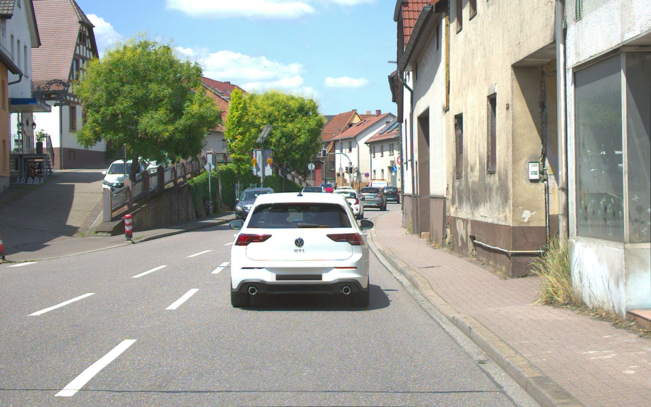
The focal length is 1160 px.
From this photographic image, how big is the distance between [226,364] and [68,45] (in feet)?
209

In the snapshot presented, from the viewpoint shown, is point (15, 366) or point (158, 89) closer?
point (15, 366)

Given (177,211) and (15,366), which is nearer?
(15,366)

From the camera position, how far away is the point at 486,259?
65.9ft

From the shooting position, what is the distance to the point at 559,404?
7.69m

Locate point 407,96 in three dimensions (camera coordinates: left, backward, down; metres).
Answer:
(-3.03, -42.09, -3.72)

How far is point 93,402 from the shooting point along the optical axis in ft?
26.6

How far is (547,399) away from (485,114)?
40.7 ft

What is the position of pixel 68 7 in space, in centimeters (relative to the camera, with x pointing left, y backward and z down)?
(1584, -7222, -1181)

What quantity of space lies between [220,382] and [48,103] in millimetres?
48372

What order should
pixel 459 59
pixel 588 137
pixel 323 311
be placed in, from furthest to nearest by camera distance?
pixel 459 59 > pixel 323 311 > pixel 588 137

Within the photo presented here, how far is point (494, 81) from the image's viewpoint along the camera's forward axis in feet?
62.1

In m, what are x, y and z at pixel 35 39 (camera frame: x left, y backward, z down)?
(14.60, -58.83, -8.05)

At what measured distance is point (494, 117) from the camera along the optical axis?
746 inches

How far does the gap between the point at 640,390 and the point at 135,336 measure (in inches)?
218

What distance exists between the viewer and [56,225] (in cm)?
3922

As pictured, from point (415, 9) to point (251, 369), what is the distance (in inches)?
1097

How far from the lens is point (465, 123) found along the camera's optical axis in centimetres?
2254

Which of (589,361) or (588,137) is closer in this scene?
(589,361)

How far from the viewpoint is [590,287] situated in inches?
488

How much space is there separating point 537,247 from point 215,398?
9064 mm

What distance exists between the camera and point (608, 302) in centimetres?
1168

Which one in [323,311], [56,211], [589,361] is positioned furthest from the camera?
[56,211]
